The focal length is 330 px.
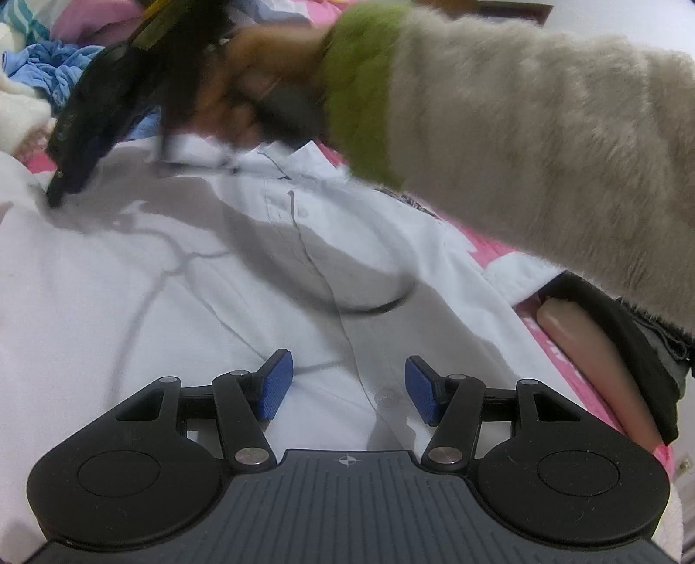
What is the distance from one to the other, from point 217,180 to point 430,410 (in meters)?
0.245

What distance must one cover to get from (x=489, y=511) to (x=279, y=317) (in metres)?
0.134

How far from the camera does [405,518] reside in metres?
0.043

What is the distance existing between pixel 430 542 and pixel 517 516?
1.7cm

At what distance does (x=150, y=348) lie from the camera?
110mm

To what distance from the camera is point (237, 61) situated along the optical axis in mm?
150

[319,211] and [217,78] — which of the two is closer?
[217,78]

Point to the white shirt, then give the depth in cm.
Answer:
(173, 304), 13.5 cm

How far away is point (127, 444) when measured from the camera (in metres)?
0.055

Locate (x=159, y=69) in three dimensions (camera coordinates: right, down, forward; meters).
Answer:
(-0.105, -0.120, 0.131)

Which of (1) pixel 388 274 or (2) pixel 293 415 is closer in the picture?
(2) pixel 293 415

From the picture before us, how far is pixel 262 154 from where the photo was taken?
353mm

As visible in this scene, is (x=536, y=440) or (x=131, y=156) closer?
(x=536, y=440)

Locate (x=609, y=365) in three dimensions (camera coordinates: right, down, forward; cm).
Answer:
(28.3, 9.0, 25.8)

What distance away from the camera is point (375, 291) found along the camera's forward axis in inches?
8.84

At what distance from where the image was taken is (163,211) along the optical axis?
0.185 meters

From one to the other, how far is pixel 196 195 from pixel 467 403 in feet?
0.732

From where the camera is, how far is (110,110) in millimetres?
126
